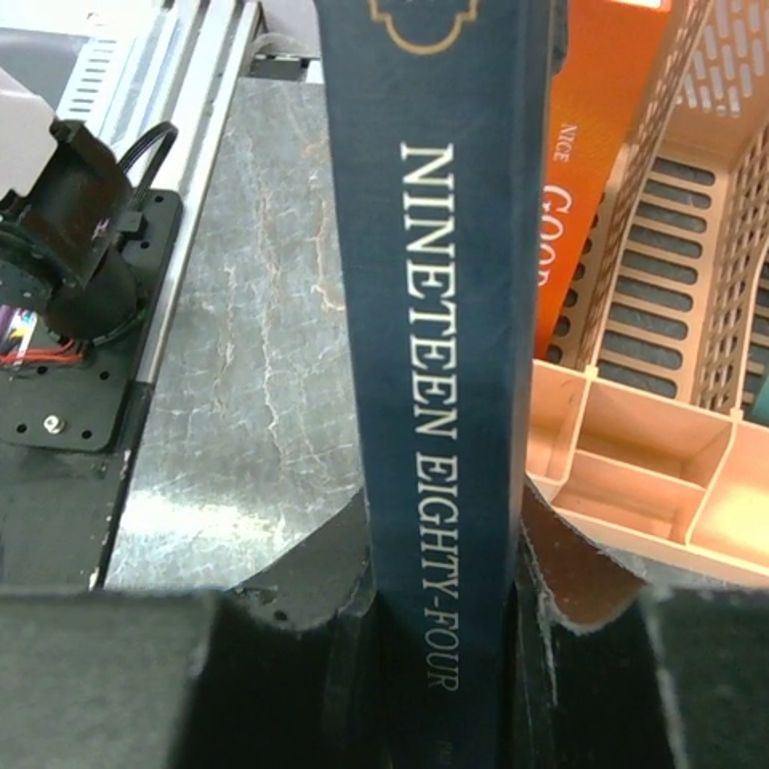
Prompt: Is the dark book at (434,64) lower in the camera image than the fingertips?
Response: no

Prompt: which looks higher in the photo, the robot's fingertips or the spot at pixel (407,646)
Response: the robot's fingertips

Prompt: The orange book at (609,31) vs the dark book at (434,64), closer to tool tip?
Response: dark book

